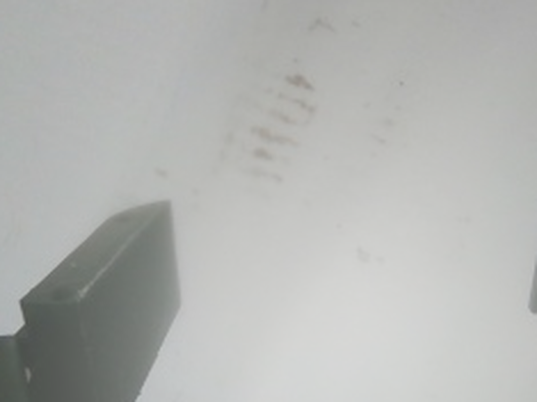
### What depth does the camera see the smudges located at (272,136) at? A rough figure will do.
283 mm

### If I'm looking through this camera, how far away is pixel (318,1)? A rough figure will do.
275 mm

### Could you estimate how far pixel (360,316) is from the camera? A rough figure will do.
278 mm

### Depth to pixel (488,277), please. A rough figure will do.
265 mm

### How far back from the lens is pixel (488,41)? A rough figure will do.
260 mm

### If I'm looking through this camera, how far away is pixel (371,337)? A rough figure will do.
277 mm

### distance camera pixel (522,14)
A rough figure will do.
256 mm

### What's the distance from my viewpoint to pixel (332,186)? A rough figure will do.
278 mm

